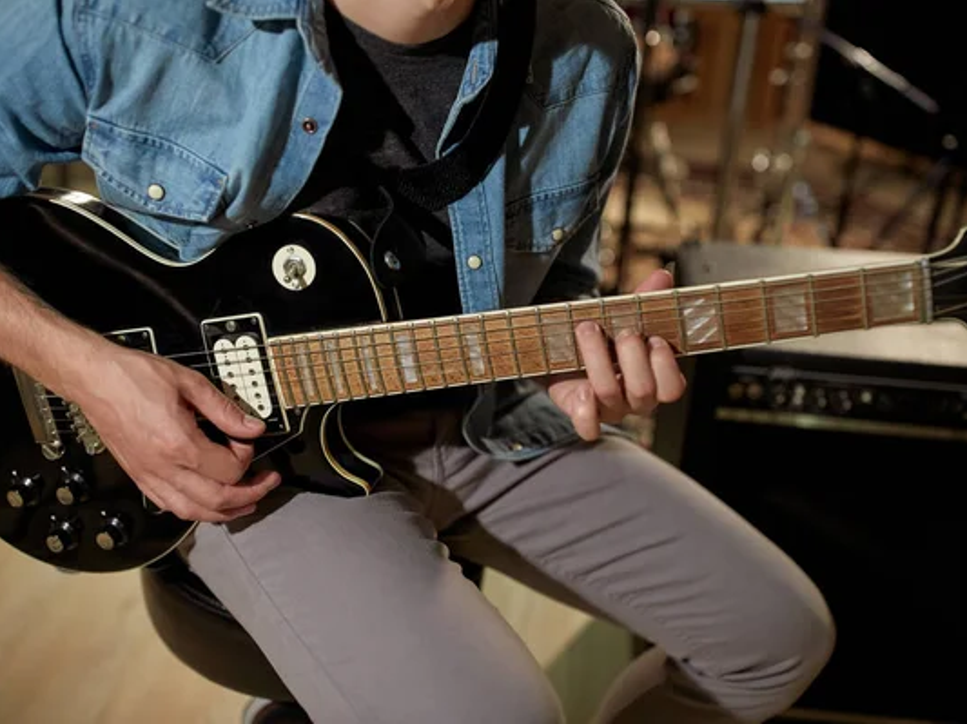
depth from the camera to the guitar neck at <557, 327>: 980 mm
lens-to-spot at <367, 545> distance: 973 mm
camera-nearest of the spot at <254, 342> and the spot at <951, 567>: the spot at <254, 342>
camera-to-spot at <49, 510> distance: 1018 mm
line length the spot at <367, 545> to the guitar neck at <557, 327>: 197 mm
